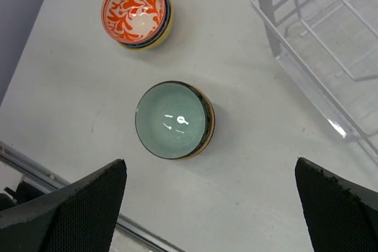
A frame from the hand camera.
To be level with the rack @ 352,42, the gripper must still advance 30 cm.
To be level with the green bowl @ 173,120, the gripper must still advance 20 cm.
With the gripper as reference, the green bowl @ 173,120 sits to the left.
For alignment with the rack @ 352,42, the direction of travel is right.
